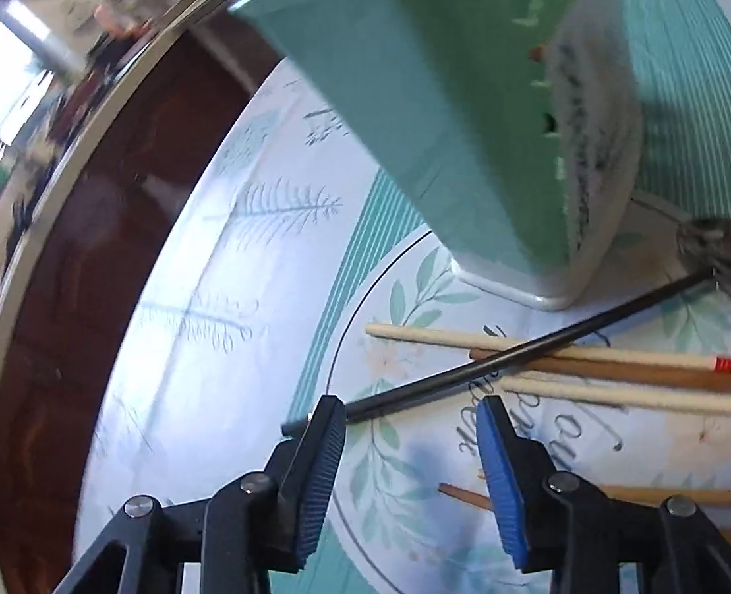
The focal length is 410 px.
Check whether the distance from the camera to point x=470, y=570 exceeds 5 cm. Yes
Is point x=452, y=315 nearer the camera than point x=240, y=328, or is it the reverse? point x=452, y=315
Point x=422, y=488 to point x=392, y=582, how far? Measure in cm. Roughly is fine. 4
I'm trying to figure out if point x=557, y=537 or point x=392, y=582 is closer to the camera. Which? point x=557, y=537
